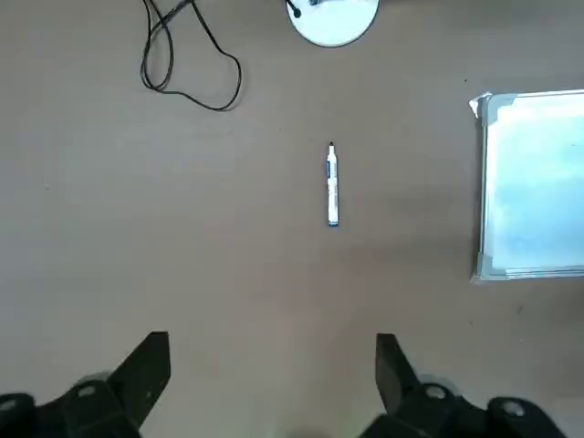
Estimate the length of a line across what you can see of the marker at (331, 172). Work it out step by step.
True size: about 13.6 cm
Endpoints: (331, 141), (333, 225)
Size in the image = sqrt((333 - 331)^2 + (225 - 141)^2) = 84 px
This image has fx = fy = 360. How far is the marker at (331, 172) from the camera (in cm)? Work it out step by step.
Distance from the camera = focal length * true size / size in the image = 360 * 13.6 / 84 = 58.3 cm
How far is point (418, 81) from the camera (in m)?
0.55
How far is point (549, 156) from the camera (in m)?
0.55
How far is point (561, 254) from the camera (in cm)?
57.1
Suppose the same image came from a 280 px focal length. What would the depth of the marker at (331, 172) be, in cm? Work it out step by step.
Distance from the camera = focal length * true size / size in the image = 280 * 13.6 / 84 = 45.3 cm
